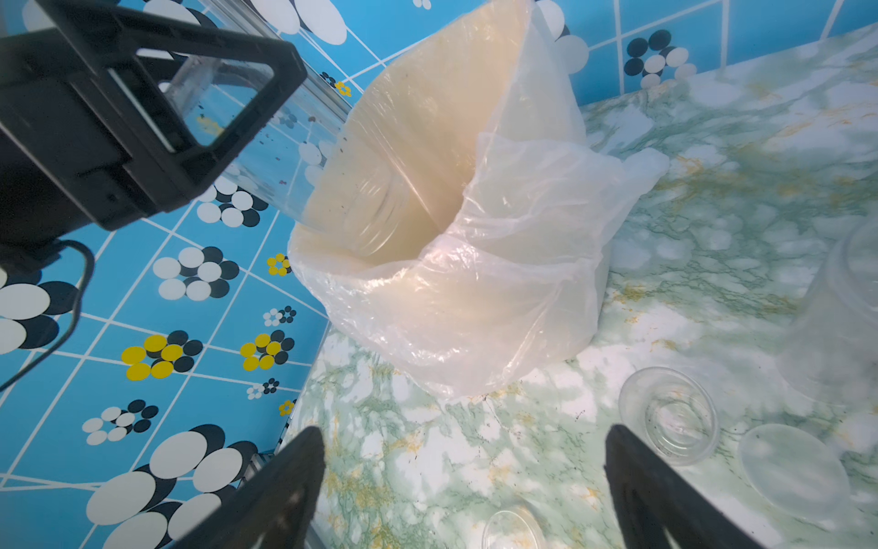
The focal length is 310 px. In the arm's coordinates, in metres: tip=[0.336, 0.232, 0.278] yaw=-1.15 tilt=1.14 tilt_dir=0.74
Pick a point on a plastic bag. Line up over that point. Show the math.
Plastic bag: pixel (473, 300)
Going straight down, the gripper lands at: (620, 471)
Offset right in the picture ≈ -0.008 m
Offset up in the picture ≈ 0.061 m
Picture right, in the arm's axes = (cos(yaw), sin(yaw)) = (cos(-1.15), sin(-1.15)) = (0.408, -0.913)
Picture up, in the arm's axes = (-sin(yaw), cos(yaw)) = (0.913, 0.408)
Move = offset right × picture right + offset up × picture up = -0.008 × (0.408, -0.913) + 0.061 × (0.913, 0.408) = (0.052, 0.032) m
Goal = tip + move = (0.336, 0.232) + (0.052, 0.032) = (0.388, 0.264) m
Distance to move = √(0.052² + 0.032²) = 0.061 m
Lined up to begin with (within 0.02 m)? 0.061 ≥ 0.02, so no
